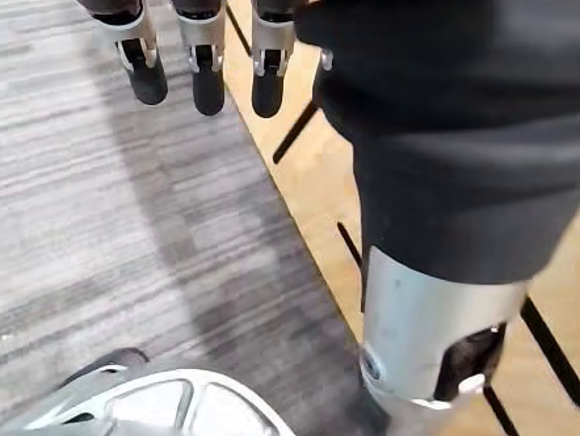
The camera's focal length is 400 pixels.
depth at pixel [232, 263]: 65.4cm.
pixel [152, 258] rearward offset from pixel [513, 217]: 55.2cm.
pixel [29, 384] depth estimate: 51.8cm.
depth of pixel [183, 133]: 71.4cm.
